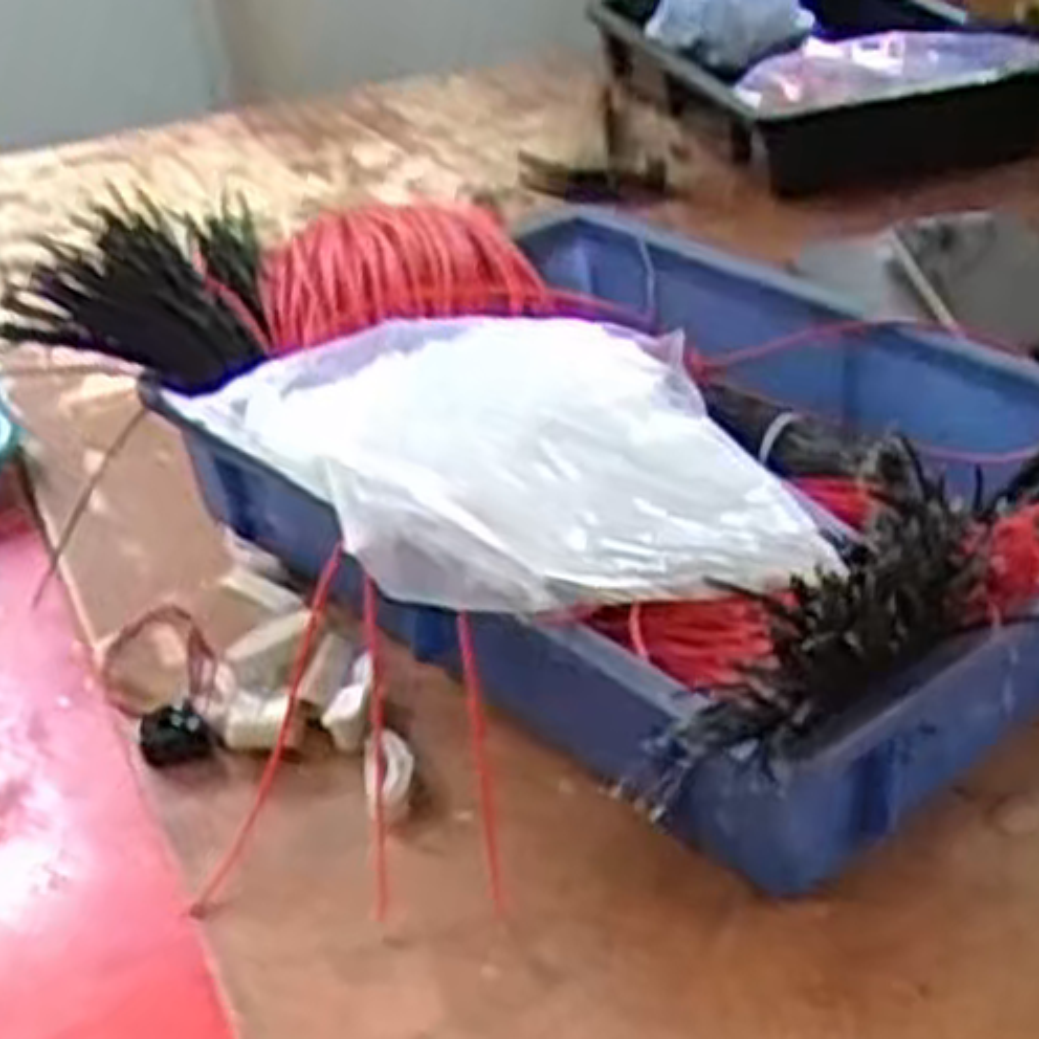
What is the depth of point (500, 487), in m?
0.65
